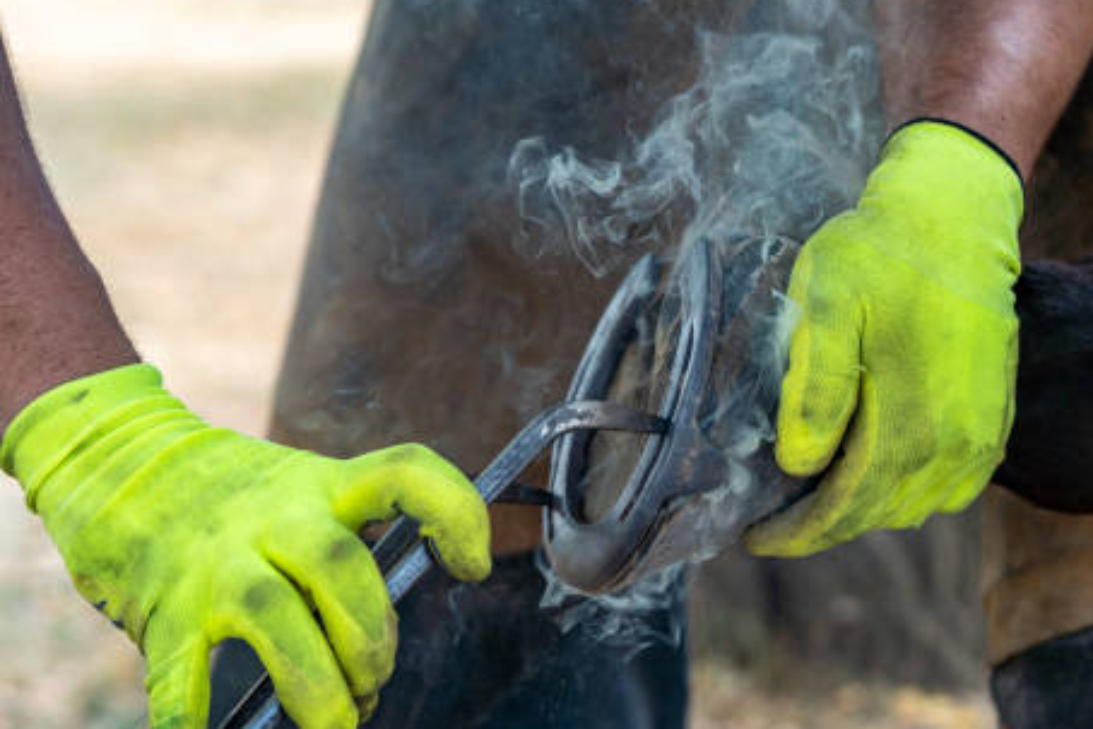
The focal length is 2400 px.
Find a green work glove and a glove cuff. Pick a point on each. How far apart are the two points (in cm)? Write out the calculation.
Green work glove: at (901, 342), depth ≈ 107.6 cm
Glove cuff: at (964, 131), depth ≈ 116.2 cm
Gap across the image ≈ 11.0 cm
Depth gap = 116.2 − 107.6 = 8.6 cm
Distance = √(gap across the image² + depth gap²) = √(11.0² + 8.6²) = 14.0 cm
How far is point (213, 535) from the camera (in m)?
1.013
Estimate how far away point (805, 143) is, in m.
1.268
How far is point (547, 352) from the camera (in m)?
1.308
